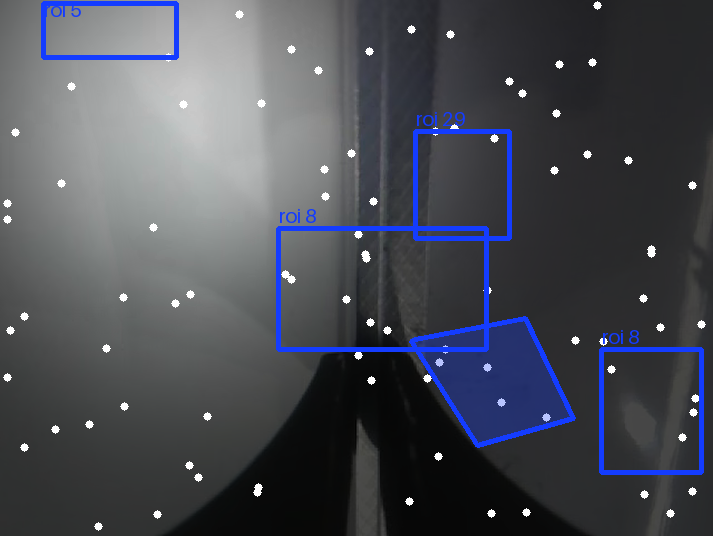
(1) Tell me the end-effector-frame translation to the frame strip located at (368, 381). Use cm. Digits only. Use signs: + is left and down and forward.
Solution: [0.0, -0.1, 1.0]
